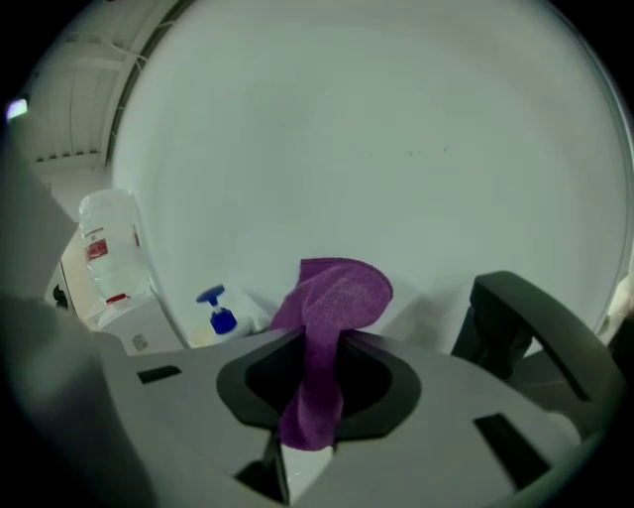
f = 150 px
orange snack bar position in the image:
not in frame
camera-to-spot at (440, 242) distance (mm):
118
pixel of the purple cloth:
(332, 298)
